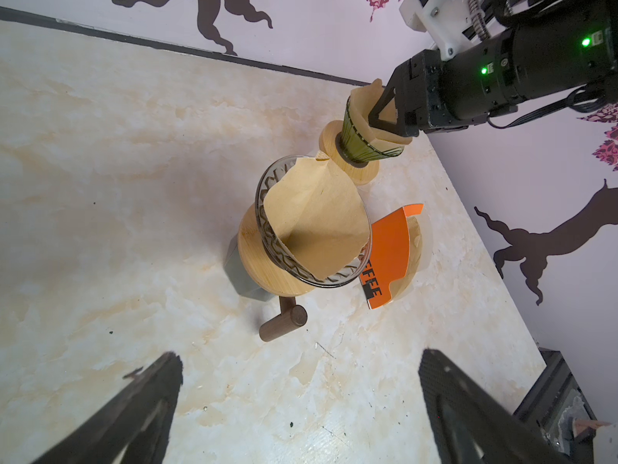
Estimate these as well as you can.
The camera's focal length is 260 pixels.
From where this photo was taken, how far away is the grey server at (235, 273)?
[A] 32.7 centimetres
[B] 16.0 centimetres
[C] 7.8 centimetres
A
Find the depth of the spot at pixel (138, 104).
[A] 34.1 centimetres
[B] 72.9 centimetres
A
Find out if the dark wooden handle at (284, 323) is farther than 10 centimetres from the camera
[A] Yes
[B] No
A
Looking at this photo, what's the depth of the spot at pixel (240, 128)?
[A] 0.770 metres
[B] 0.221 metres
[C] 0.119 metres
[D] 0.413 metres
D
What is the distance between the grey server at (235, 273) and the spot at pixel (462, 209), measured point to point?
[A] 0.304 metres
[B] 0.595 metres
B
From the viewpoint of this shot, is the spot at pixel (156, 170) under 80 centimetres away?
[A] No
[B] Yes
B
